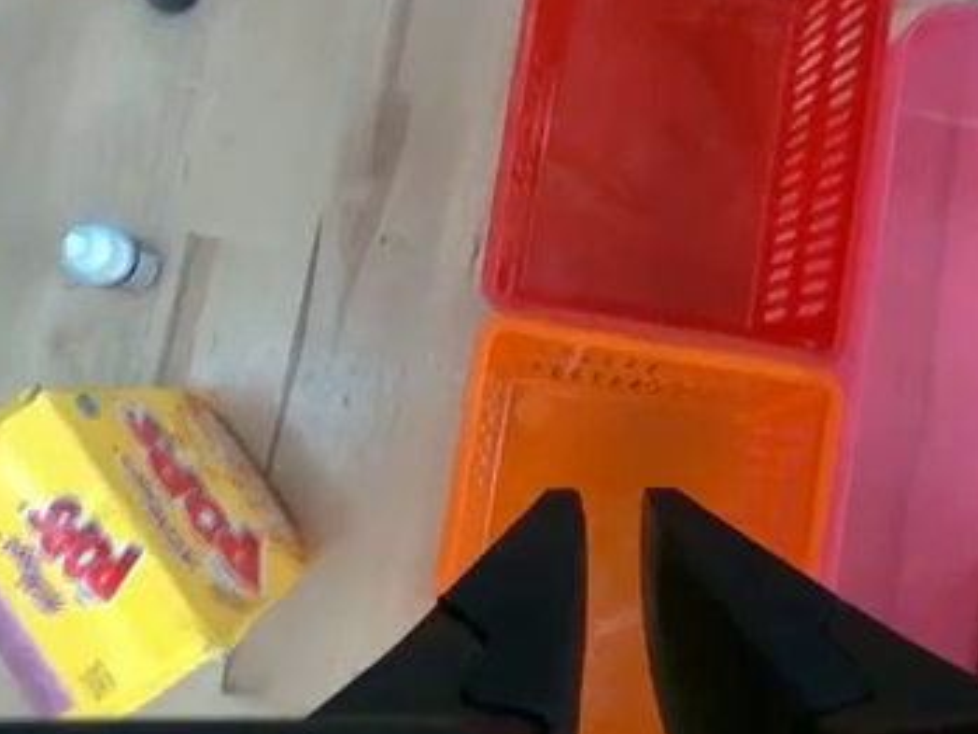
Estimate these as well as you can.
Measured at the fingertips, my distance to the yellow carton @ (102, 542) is 13.6 cm.
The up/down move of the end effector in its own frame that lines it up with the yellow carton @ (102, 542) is 4.4 cm down.
